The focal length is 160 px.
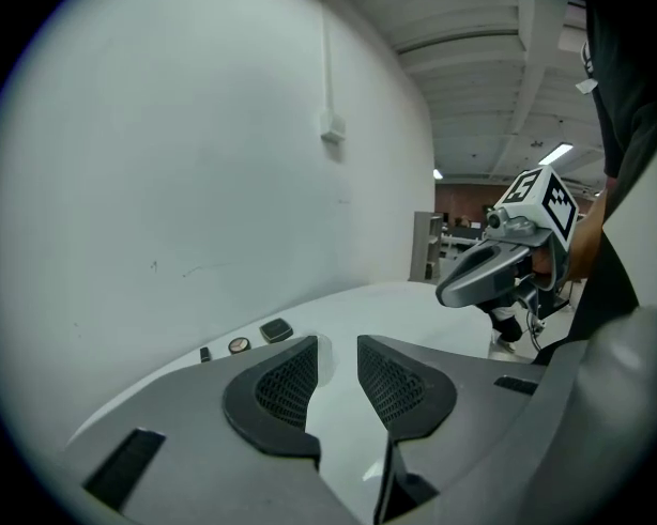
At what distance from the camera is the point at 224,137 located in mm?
279

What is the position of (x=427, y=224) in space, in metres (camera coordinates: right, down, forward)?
(0.834, -0.323, 1.213)

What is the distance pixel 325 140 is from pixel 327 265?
1.479 ft

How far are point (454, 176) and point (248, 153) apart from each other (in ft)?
20.16

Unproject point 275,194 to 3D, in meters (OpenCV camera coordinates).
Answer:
(-0.144, -0.185, 0.406)

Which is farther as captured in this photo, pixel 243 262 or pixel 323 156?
pixel 323 156

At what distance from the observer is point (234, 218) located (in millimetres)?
346

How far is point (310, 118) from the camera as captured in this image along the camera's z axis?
41.7 cm

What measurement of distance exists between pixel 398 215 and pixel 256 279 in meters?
0.95

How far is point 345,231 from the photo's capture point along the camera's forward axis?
635 mm

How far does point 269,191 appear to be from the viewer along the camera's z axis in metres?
0.39

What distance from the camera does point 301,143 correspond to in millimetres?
420

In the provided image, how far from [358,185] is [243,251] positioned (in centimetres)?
53.3

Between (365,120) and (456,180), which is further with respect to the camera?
(456,180)

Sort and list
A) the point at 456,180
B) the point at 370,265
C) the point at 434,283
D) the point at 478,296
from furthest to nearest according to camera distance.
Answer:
the point at 456,180, the point at 434,283, the point at 370,265, the point at 478,296

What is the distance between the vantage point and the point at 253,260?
1.304 feet

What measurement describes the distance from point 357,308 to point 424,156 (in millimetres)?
1753

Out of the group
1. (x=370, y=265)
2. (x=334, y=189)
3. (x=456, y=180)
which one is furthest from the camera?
(x=456, y=180)

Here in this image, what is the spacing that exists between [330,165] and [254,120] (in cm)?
28.5

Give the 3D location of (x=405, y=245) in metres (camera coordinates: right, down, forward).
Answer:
(0.594, -0.132, 1.177)

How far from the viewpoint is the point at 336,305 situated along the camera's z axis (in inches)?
20.03

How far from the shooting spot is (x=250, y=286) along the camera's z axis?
40.3cm

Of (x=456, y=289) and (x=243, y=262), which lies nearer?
(x=456, y=289)
